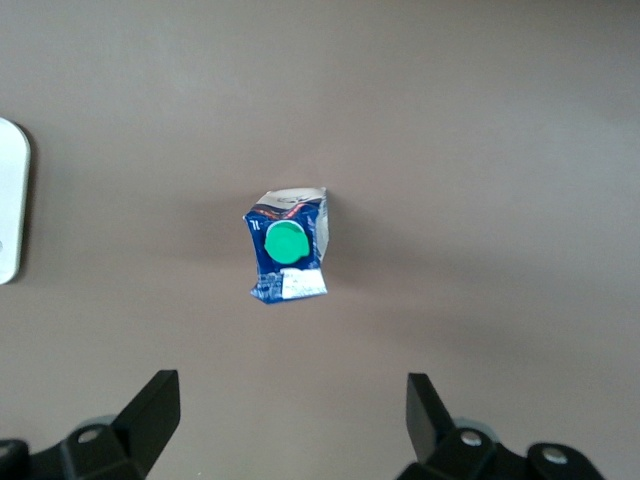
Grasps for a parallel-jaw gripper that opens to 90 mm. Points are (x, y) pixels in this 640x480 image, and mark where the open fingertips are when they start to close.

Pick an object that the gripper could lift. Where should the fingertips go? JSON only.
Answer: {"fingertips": [[249, 253], [332, 245]]}

